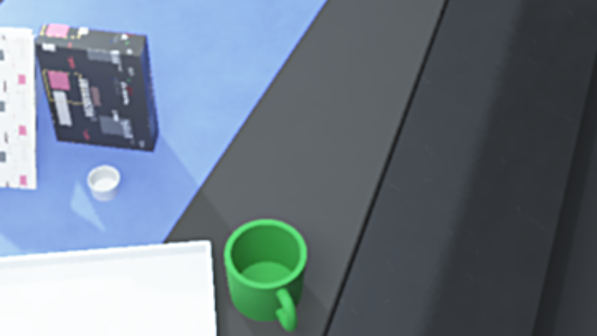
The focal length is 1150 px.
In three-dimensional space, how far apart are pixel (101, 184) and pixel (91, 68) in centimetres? Roughly 13 cm
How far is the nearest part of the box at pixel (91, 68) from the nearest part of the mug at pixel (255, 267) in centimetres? Roughly 17 cm
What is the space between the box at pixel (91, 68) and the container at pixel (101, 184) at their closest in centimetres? Roughly 4 cm
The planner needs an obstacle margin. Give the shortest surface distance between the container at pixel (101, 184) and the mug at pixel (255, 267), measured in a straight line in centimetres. Roughly 15 cm
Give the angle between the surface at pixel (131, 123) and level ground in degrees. Roughly 90 degrees
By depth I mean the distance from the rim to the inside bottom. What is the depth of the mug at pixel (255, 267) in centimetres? Roughly 6 cm
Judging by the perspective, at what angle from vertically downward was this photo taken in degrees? Roughly 38 degrees
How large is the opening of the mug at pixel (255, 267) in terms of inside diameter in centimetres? Roughly 7 cm
